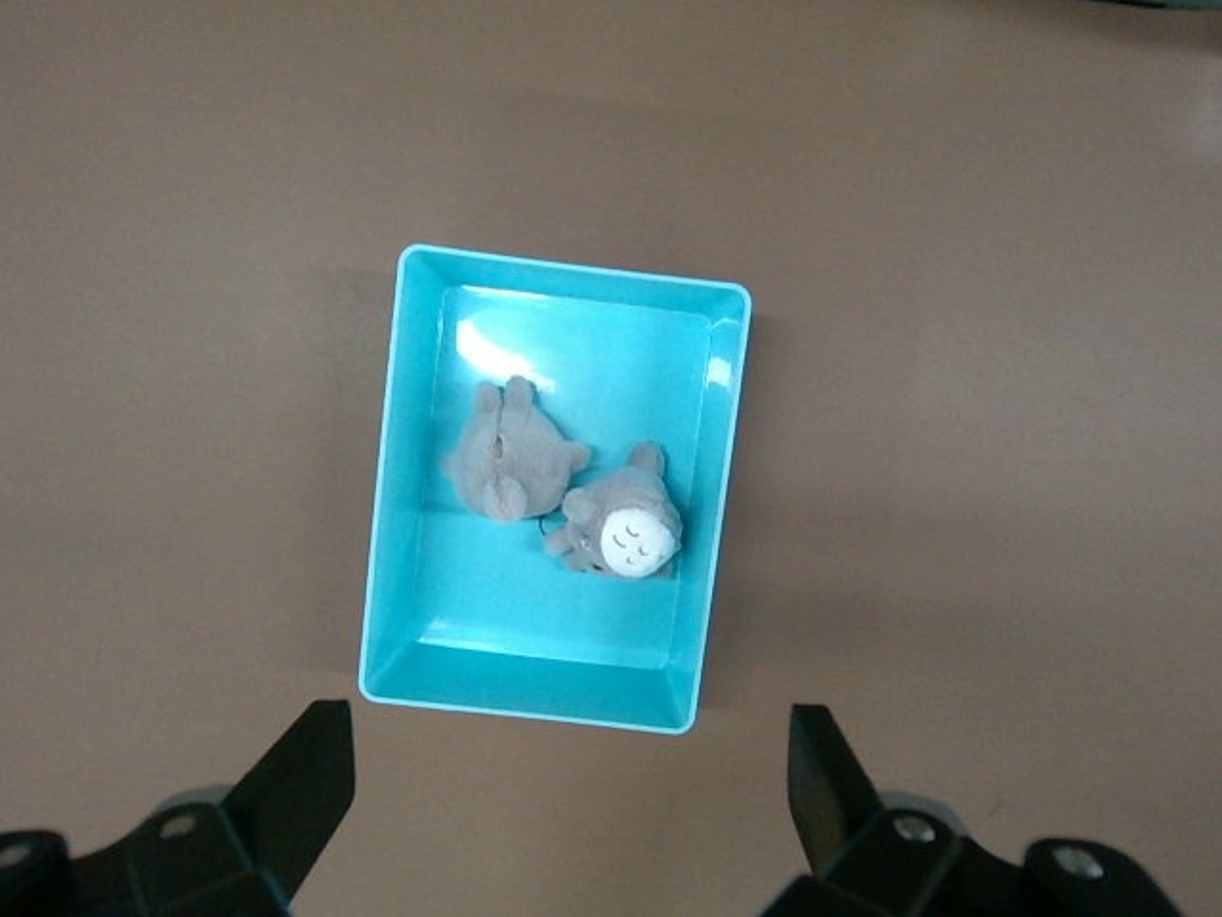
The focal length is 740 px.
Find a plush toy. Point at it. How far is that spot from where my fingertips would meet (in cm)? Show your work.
Where the fingertips would meet: pixel (570, 746), depth ≈ 16.4 cm
Plush toy: pixel (510, 467), depth ≈ 54.1 cm
Ahead = object depth - fingertip depth = 54.1 - 16.4 = 37.7 cm
Right of the fingertips ≈ -6.7 cm
Down from the fingertips ≈ -6.2 cm
Straight-line distance = √(ahead² + right² + down²) = √(37.7² + (-6.7)² + (-6.2)²) = 38.8 cm
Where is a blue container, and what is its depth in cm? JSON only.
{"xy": [482, 621], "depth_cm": 62.4}
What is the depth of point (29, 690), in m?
0.617
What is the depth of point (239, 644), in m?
0.619
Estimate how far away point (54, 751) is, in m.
0.622
